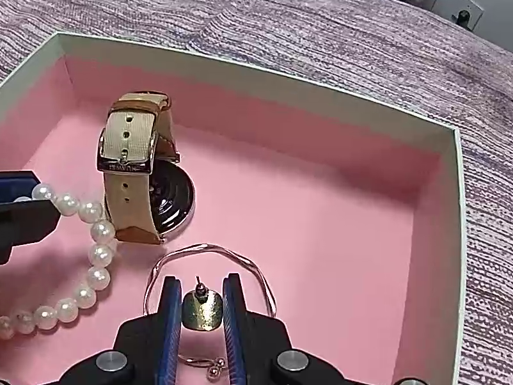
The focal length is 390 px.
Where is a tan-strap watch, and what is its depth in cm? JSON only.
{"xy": [139, 126], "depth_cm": 12.8}
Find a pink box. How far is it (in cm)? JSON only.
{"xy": [341, 192], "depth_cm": 18.0}
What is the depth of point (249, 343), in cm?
8.7
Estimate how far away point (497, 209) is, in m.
0.168
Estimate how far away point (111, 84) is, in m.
0.193
